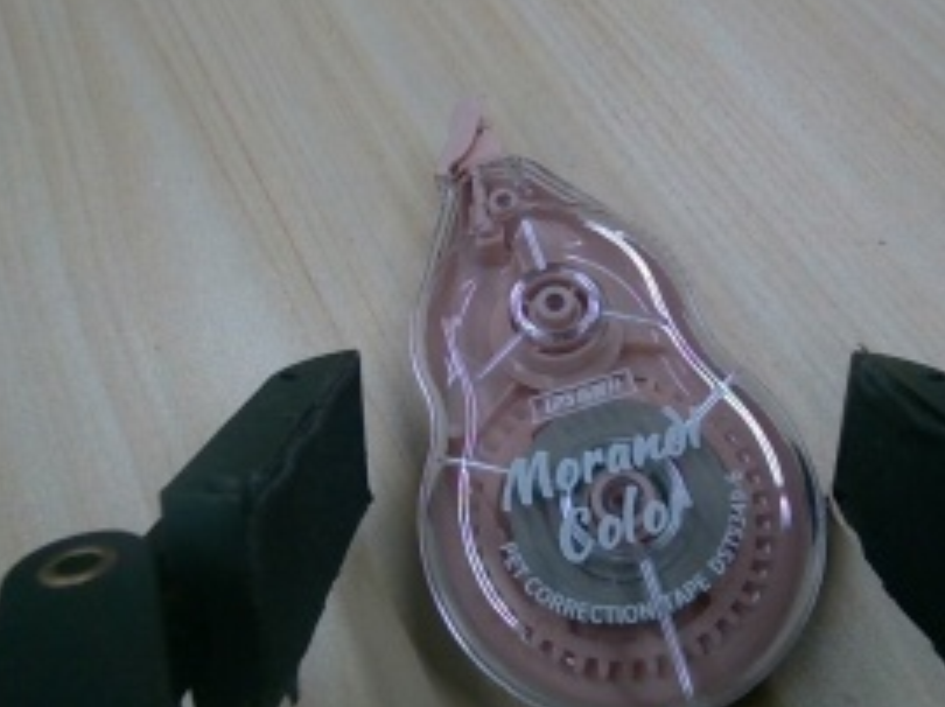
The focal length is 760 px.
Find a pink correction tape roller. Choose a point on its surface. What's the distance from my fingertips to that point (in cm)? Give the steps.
Where the fingertips would meet: at (597, 393), depth: about 11.2 cm
Pink correction tape roller: at (624, 537), depth: about 9.4 cm
Forward = object depth - fingertip depth = 9.4 - 11.2 = -1.8 cm
Right of the fingertips: about 0.2 cm
Down from the fingertips: about 1.7 cm
Distance = sqrt(forward^2 + right^2 + down^2) = sqrt((-1.8)^2 + 0.2^2 + 1.7^2) = 2.5 cm
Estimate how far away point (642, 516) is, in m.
0.094
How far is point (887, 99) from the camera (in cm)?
13.7
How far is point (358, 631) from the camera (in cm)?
10.4
